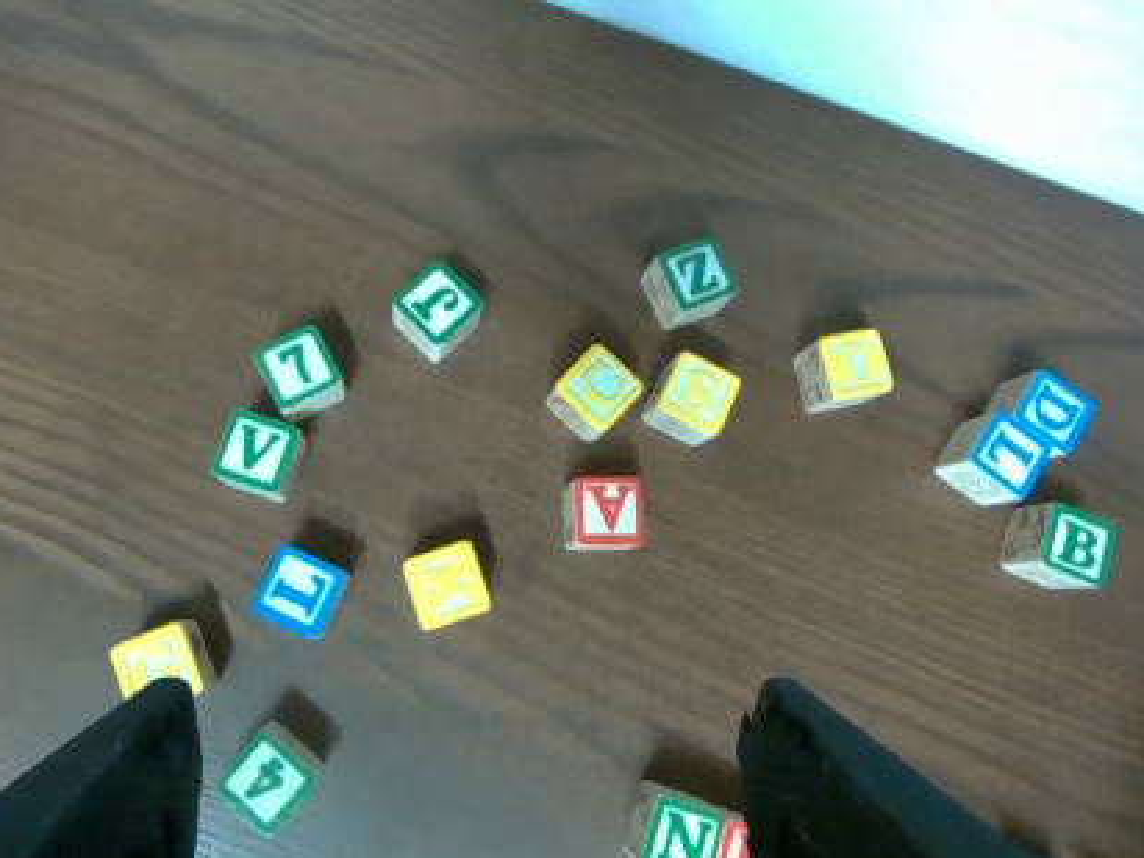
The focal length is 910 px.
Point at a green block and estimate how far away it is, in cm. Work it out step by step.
Pixel: (276, 770)
Endpoints: (242, 812), (299, 745)
Size in the image = √((299 - 242)² + (812 - 745)²) = 88 px
Real size ≈ 3.3 cm
Distance from the camera = focal length · real size / size in the image = 910 · 3.3 / 88 = 34.1 cm
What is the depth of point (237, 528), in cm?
40.5
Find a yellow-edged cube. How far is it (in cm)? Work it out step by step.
Pixel: (159, 656)
Endpoints: (119, 684), (204, 650)
Size in the image = √((204 - 119)² + (684 - 650)²) = 92 px
Real size ≈ 3.5 cm
Distance from the camera = focal length · real size / size in the image = 910 · 3.5 / 92 = 34.6 cm
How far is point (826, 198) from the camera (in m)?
0.46
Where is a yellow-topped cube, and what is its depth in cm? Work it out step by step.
Pixel: (448, 592)
Endpoints: (435, 550), (458, 621)
Size in the image = √((458 - 435)² + (621 - 550)²) = 75 px
Real size ≈ 3.1 cm
Distance from the camera = focal length · real size / size in the image = 910 · 3.1 / 75 = 37.6 cm
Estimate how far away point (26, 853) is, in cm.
6.0
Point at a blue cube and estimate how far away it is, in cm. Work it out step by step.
Pixel: (306, 581)
Endpoints: (284, 629), (315, 558)
Size in the image = √((315 - 284)² + (629 - 558)²) = 77 px
Real size ≈ 3.1 cm
Distance from the camera = focal length · real size / size in the image = 910 · 3.1 / 77 = 36.6 cm
